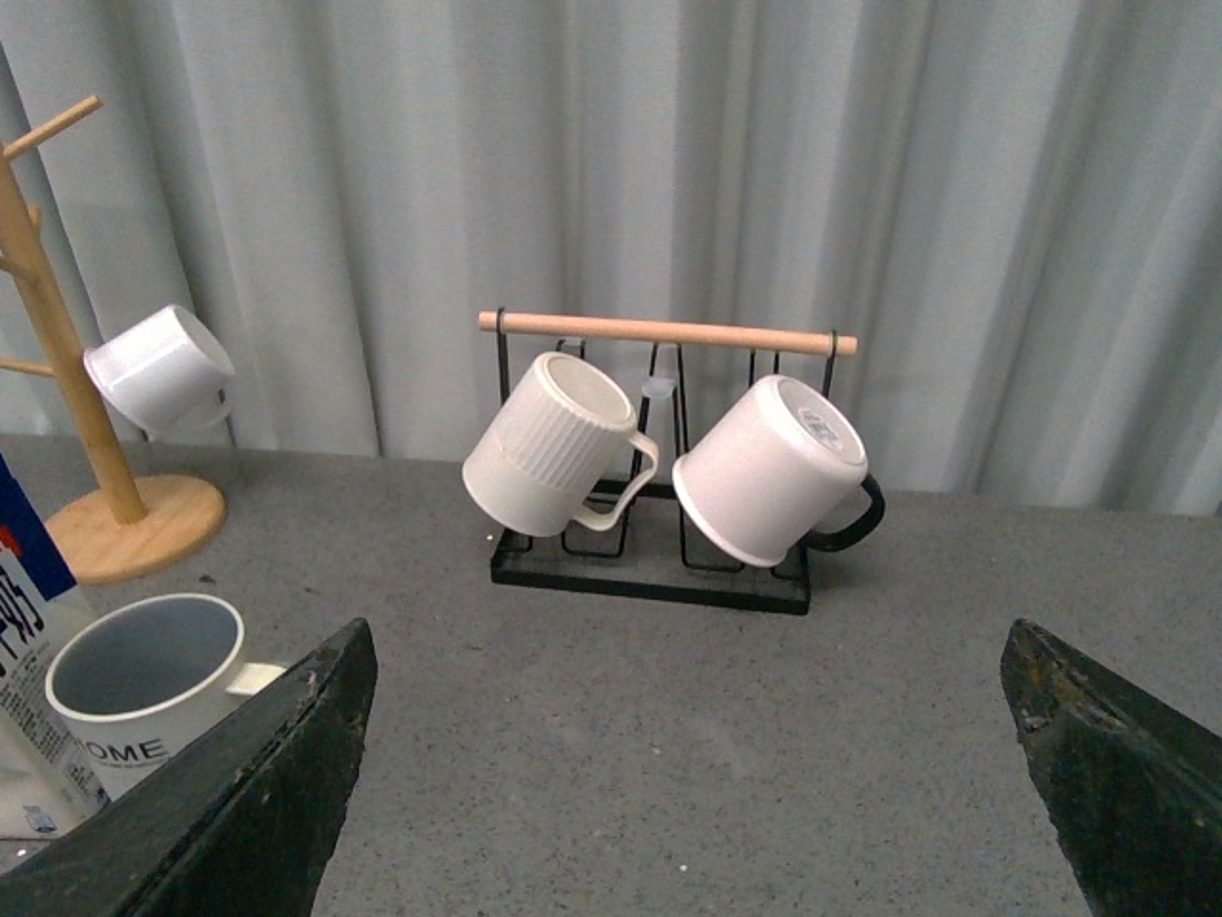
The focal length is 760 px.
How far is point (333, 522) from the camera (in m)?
0.61
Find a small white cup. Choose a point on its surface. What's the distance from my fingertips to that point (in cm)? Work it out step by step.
Where the fingertips would meet: at (672, 638), depth ≈ 10.0 cm
Small white cup: at (163, 373), depth ≈ 51.6 cm
Forward = object depth - fingertip depth = 51.6 - 10.0 = 41.6 cm
Right of the fingertips ≈ -31.5 cm
Down from the fingertips ≈ -8.7 cm
Straight-line distance = √(forward² + right² + down²) = √(41.6² + (-31.5)² + (-8.7)²) = 52.9 cm
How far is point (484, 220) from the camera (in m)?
0.58
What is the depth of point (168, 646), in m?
0.39
